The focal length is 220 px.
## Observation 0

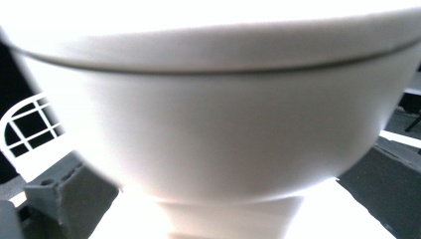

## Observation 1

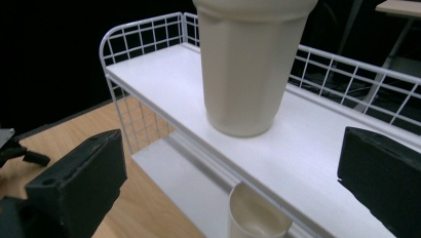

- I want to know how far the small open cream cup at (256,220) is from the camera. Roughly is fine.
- It's roughly 33 centimetres from the lens.
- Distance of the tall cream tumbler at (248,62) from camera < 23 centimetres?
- yes
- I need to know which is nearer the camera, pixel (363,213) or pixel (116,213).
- I'd say pixel (363,213).
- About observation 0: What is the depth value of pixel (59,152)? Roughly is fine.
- Roughly 22 centimetres from the viewpoint.
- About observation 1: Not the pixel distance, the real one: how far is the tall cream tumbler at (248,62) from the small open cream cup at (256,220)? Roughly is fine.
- ~25 centimetres
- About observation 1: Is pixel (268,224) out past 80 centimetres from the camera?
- no
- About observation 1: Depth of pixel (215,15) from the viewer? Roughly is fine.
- Pixel (215,15) sits about 16 centimetres away.
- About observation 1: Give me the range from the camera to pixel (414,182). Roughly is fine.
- The depth is 6 centimetres.
